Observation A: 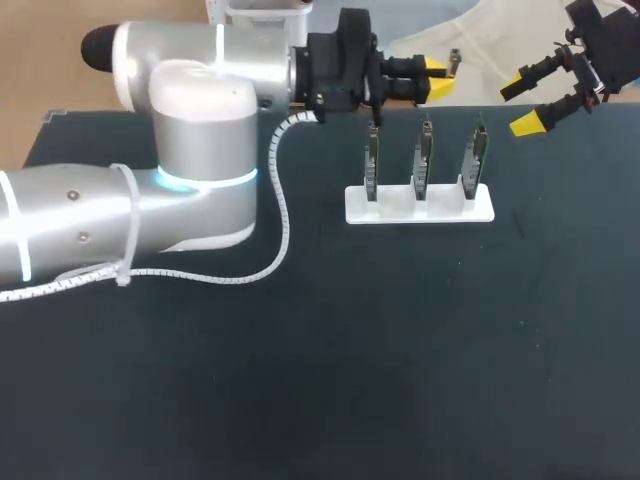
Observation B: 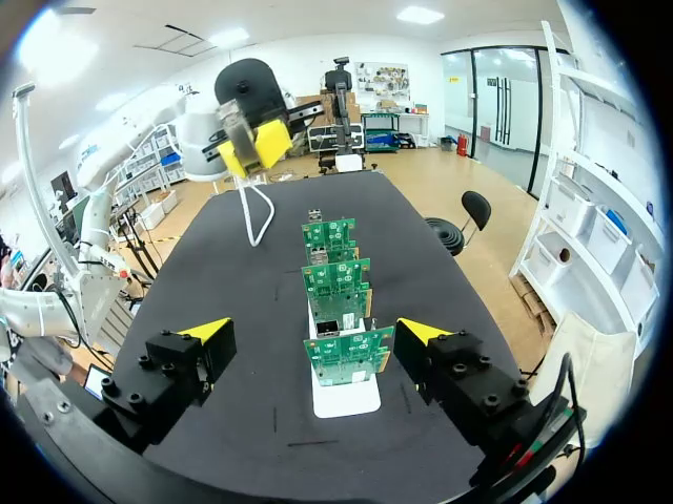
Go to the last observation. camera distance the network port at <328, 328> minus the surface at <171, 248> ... -1.81 metres
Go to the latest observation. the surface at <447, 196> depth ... 2.10 metres
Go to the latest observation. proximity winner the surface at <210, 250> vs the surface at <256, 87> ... the surface at <256, 87>
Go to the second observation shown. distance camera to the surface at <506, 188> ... 2.21 metres
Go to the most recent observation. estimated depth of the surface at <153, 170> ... 2.78 metres
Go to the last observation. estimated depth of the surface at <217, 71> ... 2.74 metres
